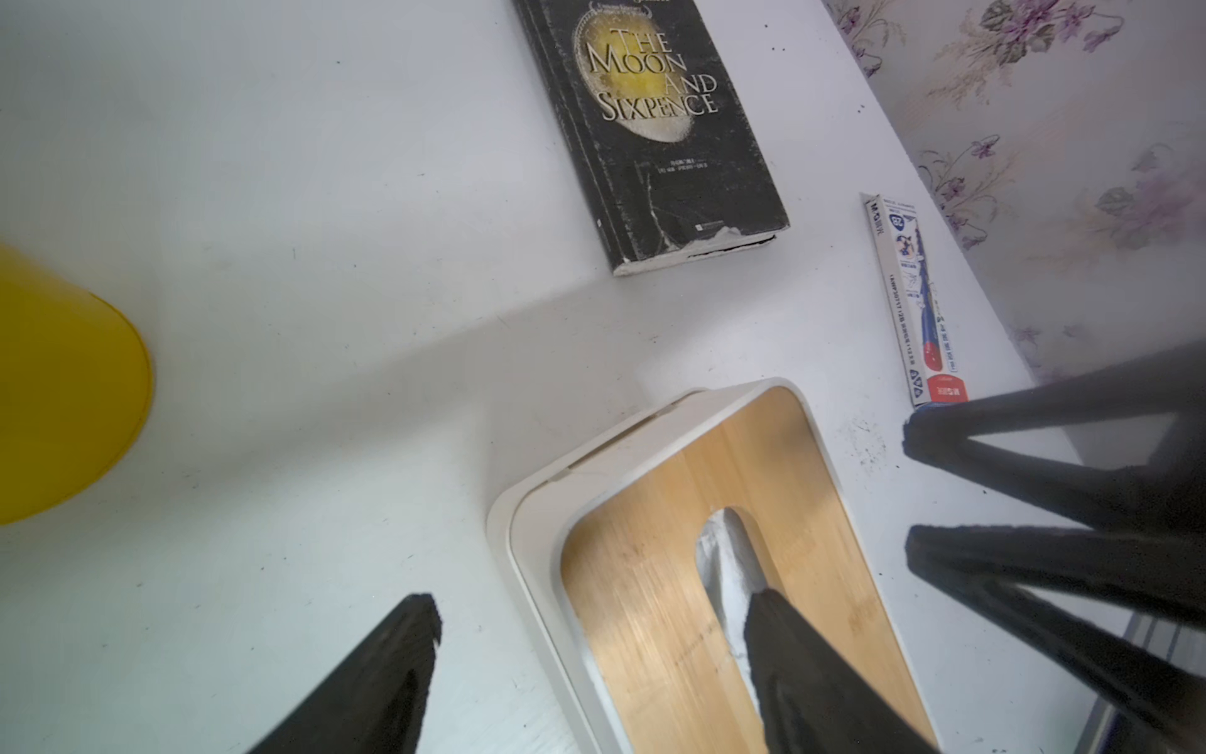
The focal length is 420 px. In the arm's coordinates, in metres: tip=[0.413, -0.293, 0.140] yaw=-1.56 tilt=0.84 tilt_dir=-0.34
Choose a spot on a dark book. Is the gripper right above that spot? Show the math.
Dark book: at (659, 137)
Where the gripper would land: (564, 593)
Error right in the image ≈ 0.090 m
Error up in the image ≈ 0.255 m
Image right, in the arm's axes = (cos(yaw), sin(yaw)) = (cos(-1.56), sin(-1.56)) = (0.011, -1.000)
Image up, in the arm's axes = (-sin(yaw), cos(yaw)) = (1.000, 0.011)
Move = error right * image right + error up * image up = 0.090 * (0.011, -1.000) + 0.255 * (1.000, 0.011) = (0.256, -0.087) m
Target = tip + move = (0.413, -0.293) + (0.256, -0.087) = (0.669, -0.380) m
Length of the move = sqrt(0.256^2 + (-0.087)^2) = 0.270 m
Lined up (within 0.02 m)? 0.270 >= 0.02, so no
